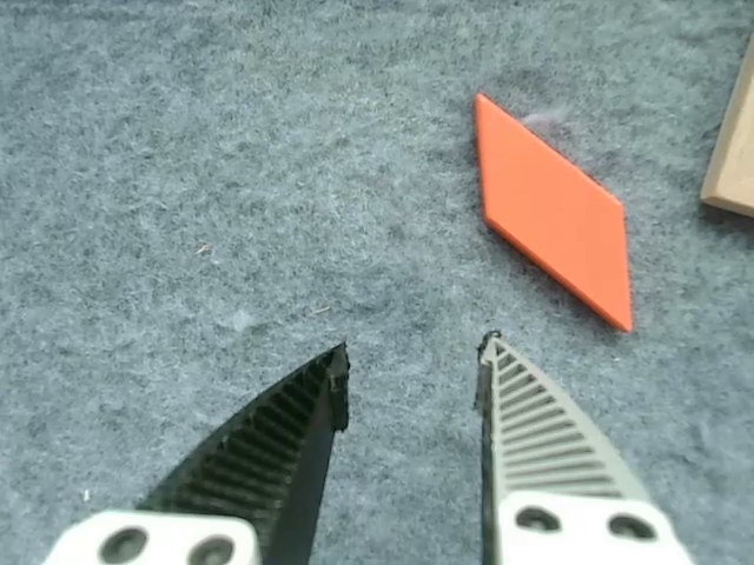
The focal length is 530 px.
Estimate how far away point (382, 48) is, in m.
0.156
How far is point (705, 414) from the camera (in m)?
0.143
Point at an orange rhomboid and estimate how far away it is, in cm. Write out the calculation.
Pixel: (553, 211)
Edge pixels: (522, 252), (584, 174)
Size in pixels = √((584 − 522)² + (252 − 174)²) = 100 px
Physical size ≈ 2.6 cm
Distance from the camera = focal length × physical size ÷ size in pixels = 530 × 2.6 ÷ 100 = 13.8 cm
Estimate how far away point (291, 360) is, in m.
0.156
